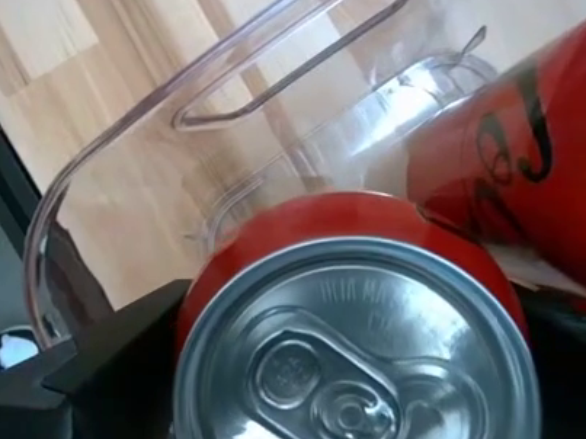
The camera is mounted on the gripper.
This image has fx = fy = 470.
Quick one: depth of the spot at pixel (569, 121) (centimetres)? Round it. The camera is 8 centimetres from the spot at pixel (569, 121).
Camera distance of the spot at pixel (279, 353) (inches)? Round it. I'd estimate 3 inches.
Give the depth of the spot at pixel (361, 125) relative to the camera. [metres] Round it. Estimated at 0.20 metres.
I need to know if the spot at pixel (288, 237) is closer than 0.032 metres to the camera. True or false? False
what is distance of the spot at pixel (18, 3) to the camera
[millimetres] 199 millimetres.
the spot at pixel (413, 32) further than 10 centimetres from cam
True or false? True
